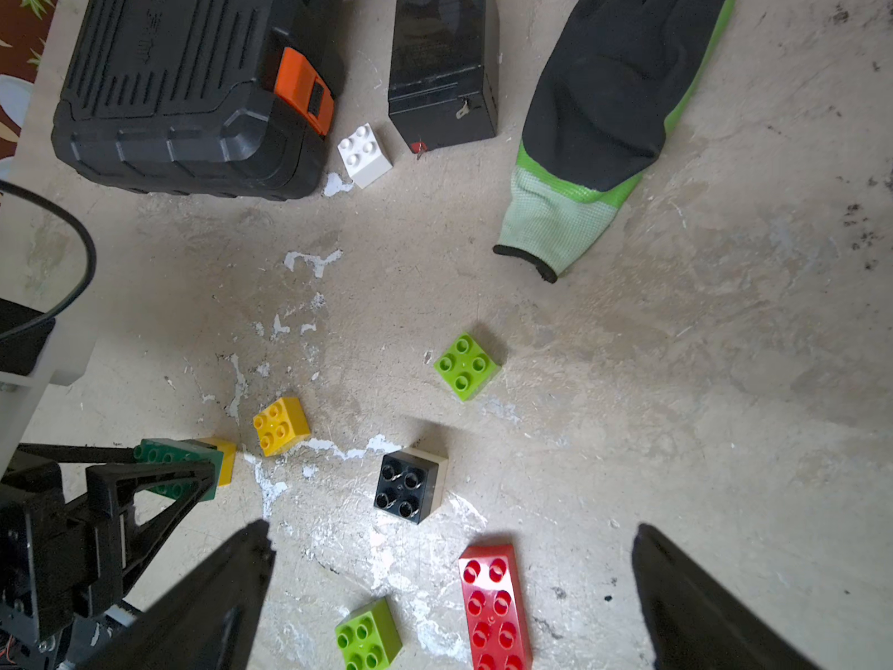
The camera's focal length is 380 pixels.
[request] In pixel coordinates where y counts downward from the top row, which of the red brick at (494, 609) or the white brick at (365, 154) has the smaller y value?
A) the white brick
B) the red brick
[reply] A
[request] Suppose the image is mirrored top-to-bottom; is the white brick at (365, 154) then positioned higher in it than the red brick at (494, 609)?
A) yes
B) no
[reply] B
